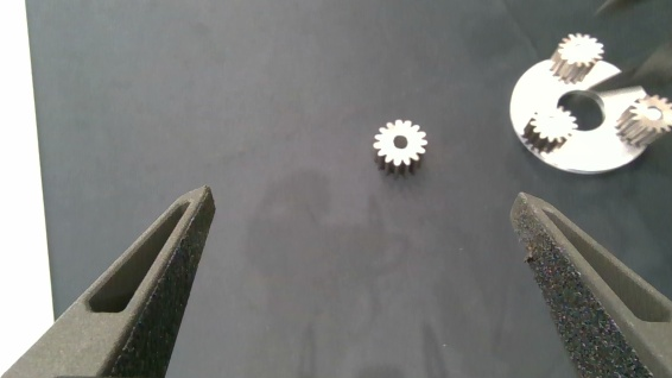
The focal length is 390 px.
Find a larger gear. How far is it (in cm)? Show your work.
Location: (648, 117)
Endpoints: (634, 101), (657, 137)
Span in the image = √((657 - 634)² + (137 - 101)²) = 43 px
Physical span ≈ 4.1 cm
Depth = focal length · physical span / span in the image = 390 · 4.1 / 43 = 37.2 cm
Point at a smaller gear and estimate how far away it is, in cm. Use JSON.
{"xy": [400, 142], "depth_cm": 39.3}
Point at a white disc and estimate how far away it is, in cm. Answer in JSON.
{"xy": [598, 155], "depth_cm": 38.6}
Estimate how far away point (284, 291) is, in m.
0.36
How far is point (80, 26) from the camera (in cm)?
49.7
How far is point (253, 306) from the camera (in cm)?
36.2
